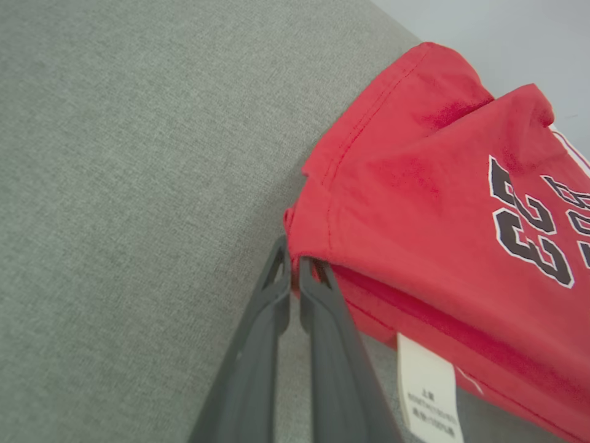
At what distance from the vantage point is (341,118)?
0.638 feet

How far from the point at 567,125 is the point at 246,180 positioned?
1.965 ft

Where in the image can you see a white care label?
[428, 394]

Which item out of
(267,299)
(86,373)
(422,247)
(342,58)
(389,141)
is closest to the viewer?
(267,299)

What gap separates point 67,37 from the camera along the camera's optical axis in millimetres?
156

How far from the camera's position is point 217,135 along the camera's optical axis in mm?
163

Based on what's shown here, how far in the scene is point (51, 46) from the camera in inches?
5.96

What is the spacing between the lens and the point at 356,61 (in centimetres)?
23.4

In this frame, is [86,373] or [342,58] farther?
[342,58]

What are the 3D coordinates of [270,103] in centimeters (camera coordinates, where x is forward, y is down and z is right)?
(18.3, -7.3, -1.5)

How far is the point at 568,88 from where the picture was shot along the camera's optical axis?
0.443 m

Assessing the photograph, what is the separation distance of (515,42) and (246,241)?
0.520 metres

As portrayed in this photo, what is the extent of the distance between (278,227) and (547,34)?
20.23 inches

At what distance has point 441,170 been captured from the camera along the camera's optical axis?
0.204 meters

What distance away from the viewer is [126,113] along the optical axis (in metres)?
0.151

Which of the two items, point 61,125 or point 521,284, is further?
point 521,284

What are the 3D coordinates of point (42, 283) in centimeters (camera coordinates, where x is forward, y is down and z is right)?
(12.0, 2.6, -10.4)

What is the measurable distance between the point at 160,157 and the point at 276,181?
0.199 ft
